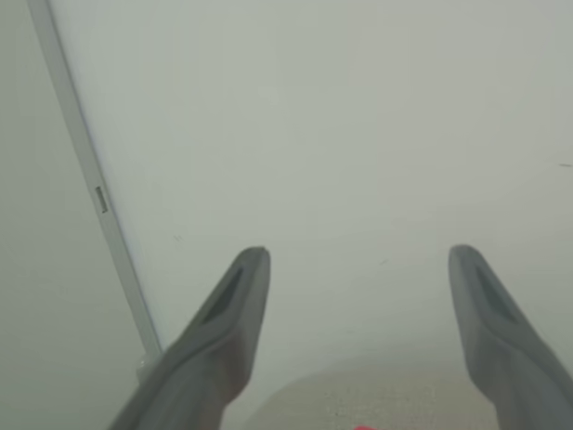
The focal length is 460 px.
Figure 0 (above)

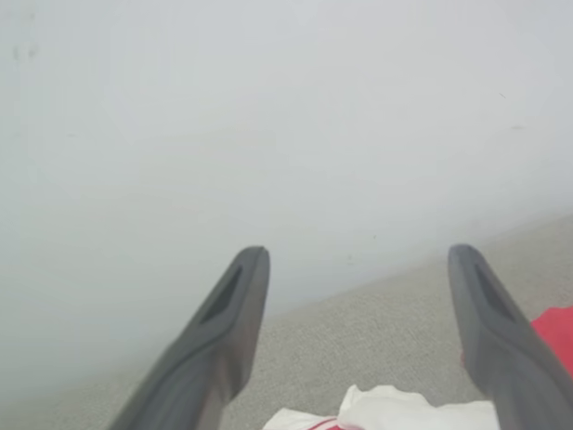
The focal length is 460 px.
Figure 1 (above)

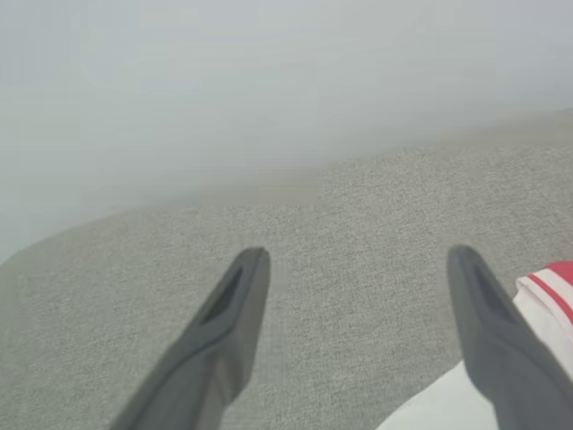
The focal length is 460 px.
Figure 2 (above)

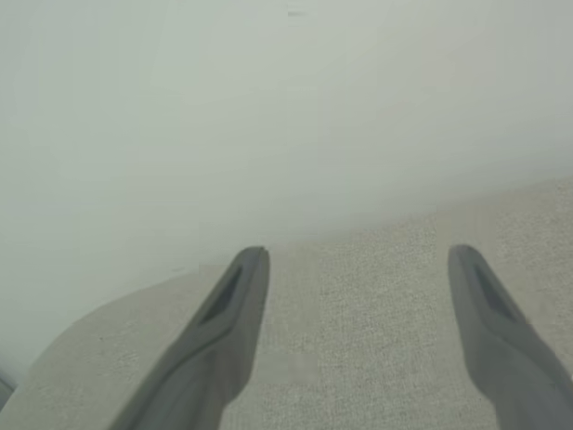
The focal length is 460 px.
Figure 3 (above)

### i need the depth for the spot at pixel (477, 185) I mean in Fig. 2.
12.0 inches.

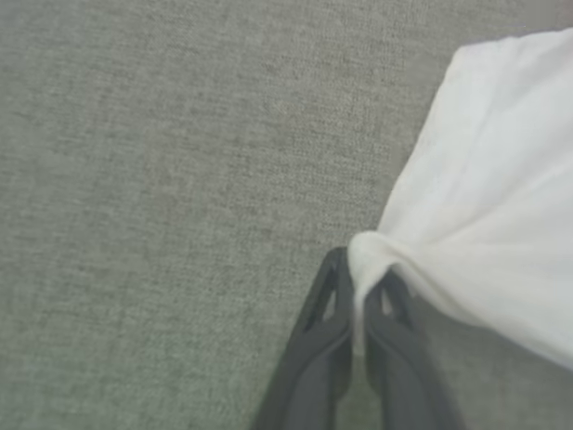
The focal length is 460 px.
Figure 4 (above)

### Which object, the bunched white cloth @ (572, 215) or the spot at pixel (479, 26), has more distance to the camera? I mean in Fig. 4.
The spot at pixel (479, 26).

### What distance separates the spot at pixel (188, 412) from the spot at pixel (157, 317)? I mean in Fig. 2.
9.5 inches.

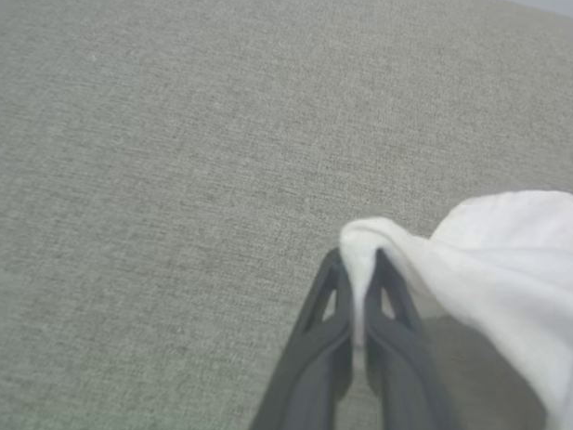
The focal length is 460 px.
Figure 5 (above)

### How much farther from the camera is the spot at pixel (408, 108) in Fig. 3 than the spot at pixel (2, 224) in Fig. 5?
12.0 inches.

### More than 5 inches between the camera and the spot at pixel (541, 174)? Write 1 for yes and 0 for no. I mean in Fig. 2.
1

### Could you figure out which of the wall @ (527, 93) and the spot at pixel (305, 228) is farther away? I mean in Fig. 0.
The spot at pixel (305, 228).

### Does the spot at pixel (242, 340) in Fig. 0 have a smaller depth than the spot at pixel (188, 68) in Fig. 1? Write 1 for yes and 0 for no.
1

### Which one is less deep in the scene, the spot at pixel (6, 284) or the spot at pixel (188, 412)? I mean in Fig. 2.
The spot at pixel (188, 412).

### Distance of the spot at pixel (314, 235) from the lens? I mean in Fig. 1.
22.7 inches.

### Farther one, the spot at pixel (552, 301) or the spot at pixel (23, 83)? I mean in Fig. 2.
The spot at pixel (23, 83).

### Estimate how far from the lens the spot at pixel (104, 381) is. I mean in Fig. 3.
13.7 inches.

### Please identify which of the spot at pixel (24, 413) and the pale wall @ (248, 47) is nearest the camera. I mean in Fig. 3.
The spot at pixel (24, 413).

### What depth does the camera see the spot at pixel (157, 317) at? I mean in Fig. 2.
11.9 inches.

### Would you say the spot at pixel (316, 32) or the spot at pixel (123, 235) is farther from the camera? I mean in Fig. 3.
The spot at pixel (123, 235).

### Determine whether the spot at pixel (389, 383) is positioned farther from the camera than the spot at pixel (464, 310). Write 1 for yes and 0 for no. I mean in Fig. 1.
1

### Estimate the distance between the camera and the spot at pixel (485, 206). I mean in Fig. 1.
24.9 inches.

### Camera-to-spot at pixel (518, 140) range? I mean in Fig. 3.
19.0 inches.

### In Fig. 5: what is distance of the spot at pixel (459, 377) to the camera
5.6 inches.

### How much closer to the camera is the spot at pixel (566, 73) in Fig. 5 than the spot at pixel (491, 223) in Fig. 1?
14.7 inches.

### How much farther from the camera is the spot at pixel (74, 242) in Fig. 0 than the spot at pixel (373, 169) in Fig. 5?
18.5 inches.

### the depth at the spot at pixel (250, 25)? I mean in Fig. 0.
21.0 inches.

